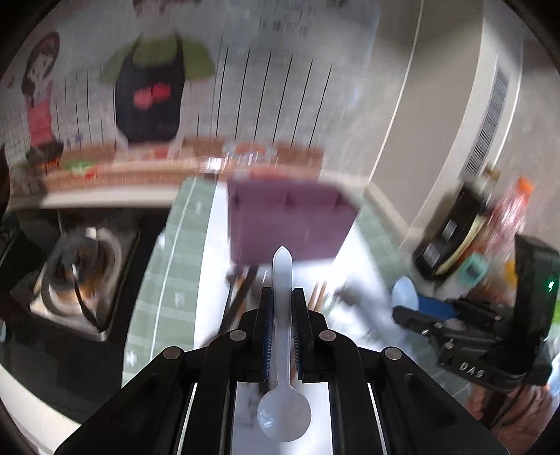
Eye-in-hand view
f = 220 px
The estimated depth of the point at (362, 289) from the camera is 33 centimeters.
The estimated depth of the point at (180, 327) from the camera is 23 centimeters.
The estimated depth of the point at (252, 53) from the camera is 29 centimeters.
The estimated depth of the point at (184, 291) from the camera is 26 centimeters.
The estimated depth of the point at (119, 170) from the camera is 39 centimeters.
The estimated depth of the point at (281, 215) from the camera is 27 centimeters.
